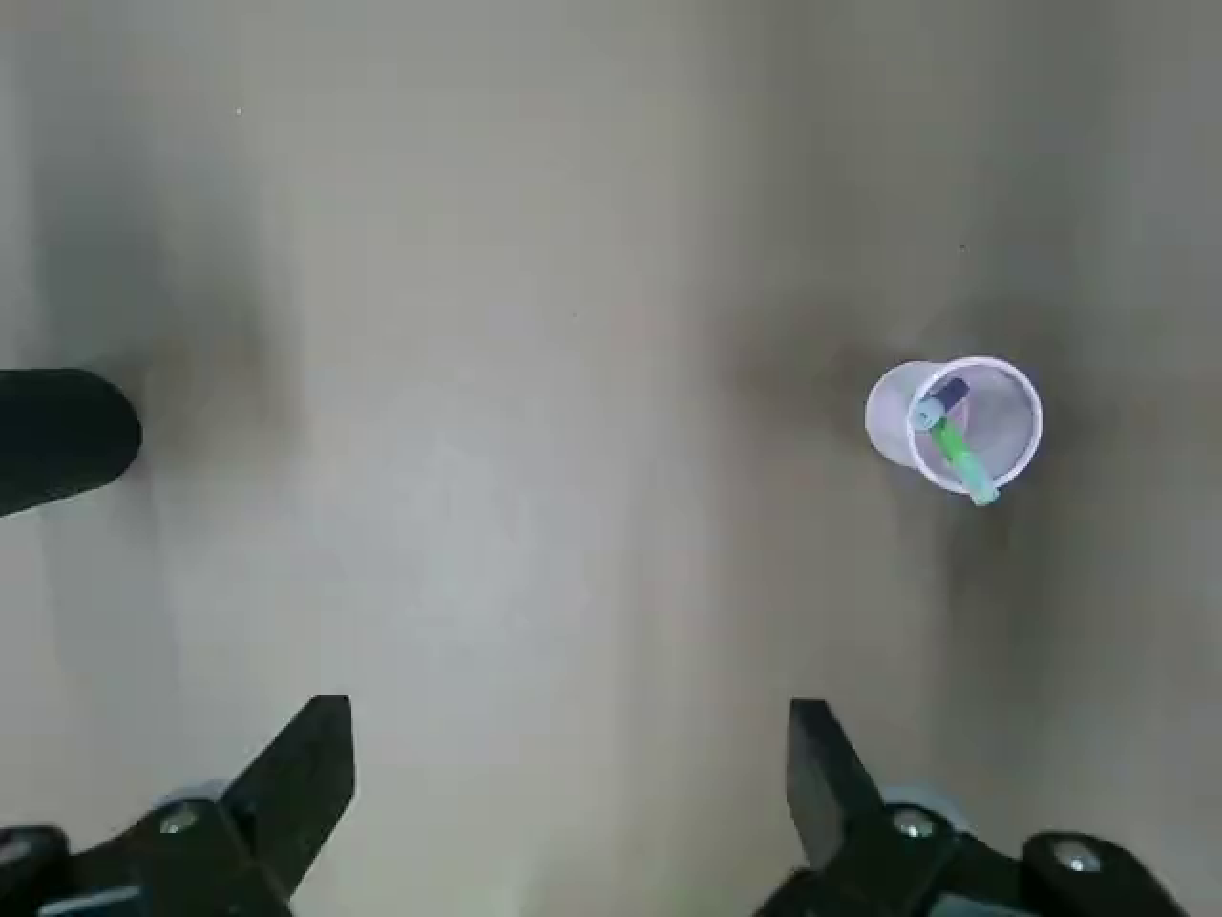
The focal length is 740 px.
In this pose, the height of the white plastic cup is 8.9 centimeters.
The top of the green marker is 11.7 centimeters above the table.
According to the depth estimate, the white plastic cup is 52.1 centimeters from the camera.
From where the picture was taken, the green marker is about 50.3 centimeters away.
